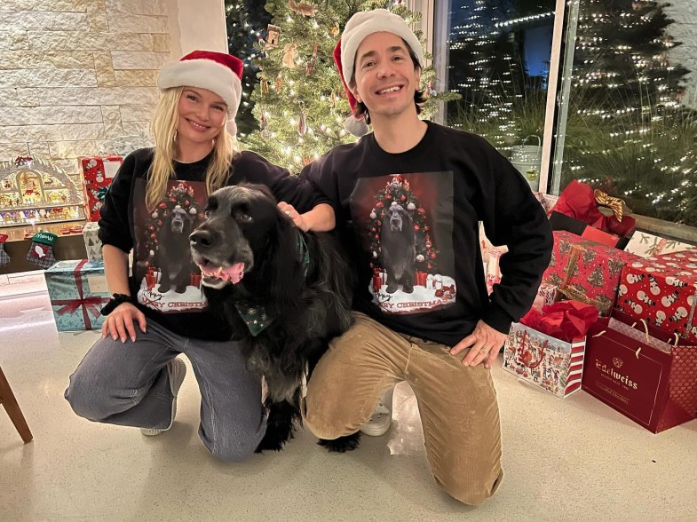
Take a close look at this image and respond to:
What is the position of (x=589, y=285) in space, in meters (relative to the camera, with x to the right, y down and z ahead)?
(1.03, 0.10, 2.07)

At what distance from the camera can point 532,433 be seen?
5.58 ft

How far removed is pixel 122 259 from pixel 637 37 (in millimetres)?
2742

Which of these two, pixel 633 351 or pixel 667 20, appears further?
pixel 667 20

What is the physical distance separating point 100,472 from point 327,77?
6.75 ft

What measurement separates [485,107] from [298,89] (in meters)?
1.91

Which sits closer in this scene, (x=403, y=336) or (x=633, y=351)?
(x=403, y=336)

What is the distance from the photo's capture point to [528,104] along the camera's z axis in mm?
3416

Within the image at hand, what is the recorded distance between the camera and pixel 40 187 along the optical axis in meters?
3.05

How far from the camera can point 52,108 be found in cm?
306

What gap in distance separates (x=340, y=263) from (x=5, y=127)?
2.76m

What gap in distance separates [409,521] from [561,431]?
703 mm

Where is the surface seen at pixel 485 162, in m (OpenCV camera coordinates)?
(0.39, -0.28, 1.36)

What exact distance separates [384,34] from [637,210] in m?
1.93

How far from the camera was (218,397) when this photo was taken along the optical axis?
1518 millimetres

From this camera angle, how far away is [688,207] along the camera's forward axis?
2344 mm

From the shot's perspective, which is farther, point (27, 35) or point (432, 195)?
point (27, 35)

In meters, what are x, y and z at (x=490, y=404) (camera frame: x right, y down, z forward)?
(0.40, 0.40, 1.35)

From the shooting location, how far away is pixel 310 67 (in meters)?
2.60

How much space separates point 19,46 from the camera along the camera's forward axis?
292 centimetres

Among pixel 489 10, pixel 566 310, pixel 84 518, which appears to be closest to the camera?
pixel 84 518

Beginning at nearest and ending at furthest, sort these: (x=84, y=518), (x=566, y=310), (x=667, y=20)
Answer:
(x=84, y=518) < (x=566, y=310) < (x=667, y=20)

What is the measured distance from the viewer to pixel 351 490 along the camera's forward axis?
1455mm
